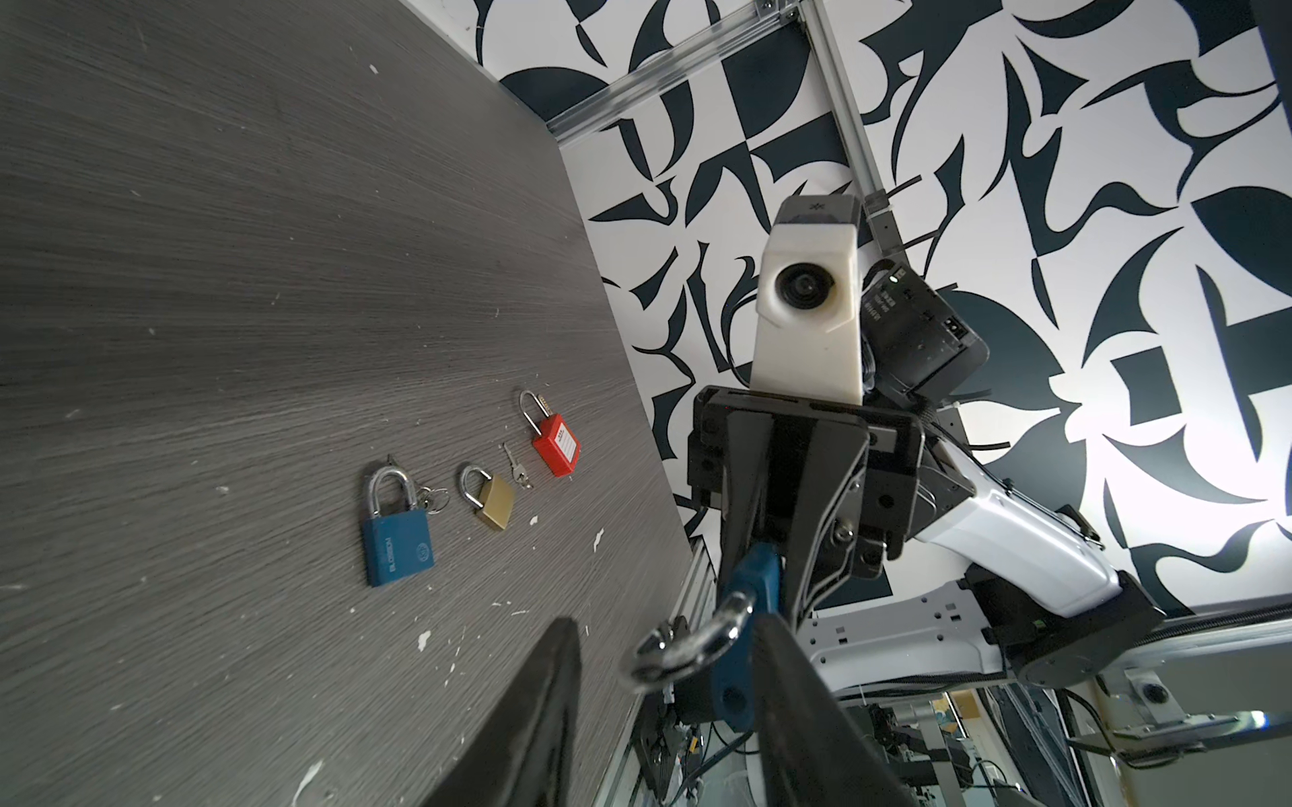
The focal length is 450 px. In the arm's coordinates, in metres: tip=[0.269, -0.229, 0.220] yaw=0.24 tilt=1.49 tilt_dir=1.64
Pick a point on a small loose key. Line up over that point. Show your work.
Small loose key: pixel (516, 469)
Where the gripper would land: (87, 795)
Error right in the image ~ 0.125 m
Error up in the image ~ 0.236 m
Image right, in the arm's axes = (cos(yaw), sin(yaw)) = (cos(0.24), sin(0.24)) = (0.971, 0.238)
Image up, in the arm's axes = (-sin(yaw), cos(yaw)) = (-0.238, 0.971)
Move = error right * image right + error up * image up = 0.125 * (0.971, 0.238) + 0.236 * (-0.238, 0.971) = (0.065, 0.259) m
Goal = tip + move = (0.269, -0.229) + (0.065, 0.259) = (0.334, 0.030) m
Length of the move = sqrt(0.065**2 + 0.259**2) = 0.267 m
Lined up before moving (within 0.02 m)? 0.267 >= 0.02, so no
